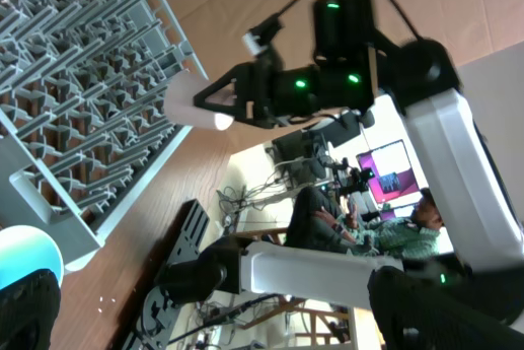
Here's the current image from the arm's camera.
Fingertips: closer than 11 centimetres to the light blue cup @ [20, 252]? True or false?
False.
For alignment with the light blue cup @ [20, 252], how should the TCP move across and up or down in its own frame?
Left by 18.0 centimetres; down by 13.1 centimetres.
